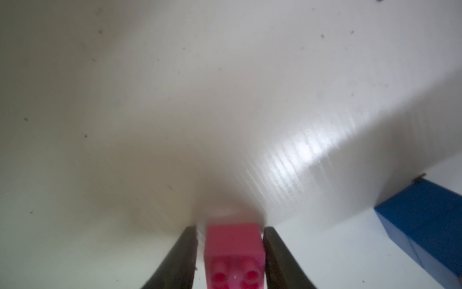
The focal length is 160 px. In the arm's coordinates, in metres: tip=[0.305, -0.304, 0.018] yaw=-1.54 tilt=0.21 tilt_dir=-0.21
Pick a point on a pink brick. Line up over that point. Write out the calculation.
Pink brick: at (233, 250)
Where the gripper would land: (230, 234)
Gap right in the image: about 0.000 m
Gap up in the image: about 0.006 m, ignoring height (the point only appears below the landing spot because of the viewpoint)
Image right, in the arm's axes = (cos(yaw), sin(yaw)) = (cos(-1.54), sin(-1.54)) = (0.031, -1.000)
Image up, in the arm's axes = (-sin(yaw), cos(yaw)) = (1.000, 0.031)
Move = gap right * image right + gap up * image up = 0.000 * (0.031, -1.000) + 0.006 * (1.000, 0.031) = (0.006, 0.000) m
New position = tip + move = (0.305, -0.304) + (0.006, 0.000) = (0.311, -0.304) m
Distance to move = sqrt(0.006^2 + 0.000^2) = 0.006 m
Lined up to begin with (within 0.02 m)? 0.006 < 0.02, so yes
